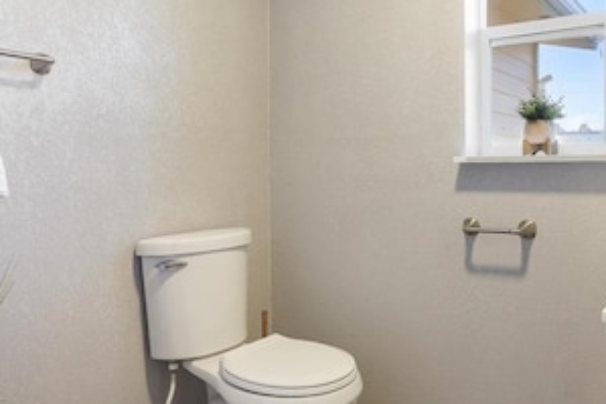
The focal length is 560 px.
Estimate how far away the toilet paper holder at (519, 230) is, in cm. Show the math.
Endpoints: (461, 226), (538, 230)
Physical span ≈ 24.0 cm
Span in pixels = √((538 − 461)² + (230 − 226)²) = 77 px
Distance = focal length × physical span ÷ span in pixels = 560 × 24.0 ÷ 77 = 174.5 cm
